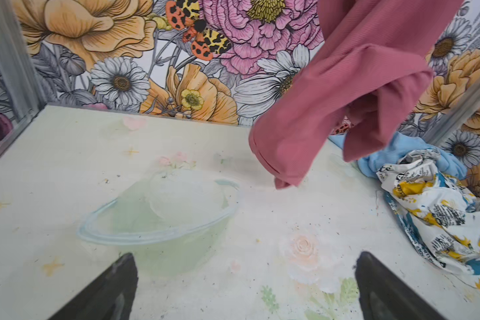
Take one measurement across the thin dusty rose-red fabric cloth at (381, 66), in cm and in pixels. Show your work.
Actual size ≈ 12.2 cm
Edges: (324, 36), (424, 89)
Size in pixels = √((424 − 324)² + (89 − 36)²) = 113 px
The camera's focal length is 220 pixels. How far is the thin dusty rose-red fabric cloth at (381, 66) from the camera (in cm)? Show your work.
Distance from the camera = focal length × actual size ÷ size in pixels = 220 × 12.2 ÷ 113 = 23.8 cm
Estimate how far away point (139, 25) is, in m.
0.471
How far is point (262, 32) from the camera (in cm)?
51.4
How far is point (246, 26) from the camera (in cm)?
50.1
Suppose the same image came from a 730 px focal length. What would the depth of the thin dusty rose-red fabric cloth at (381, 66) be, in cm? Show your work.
Distance from the camera = focal length × actual size ÷ size in pixels = 730 × 12.2 ÷ 113 = 78.8 cm
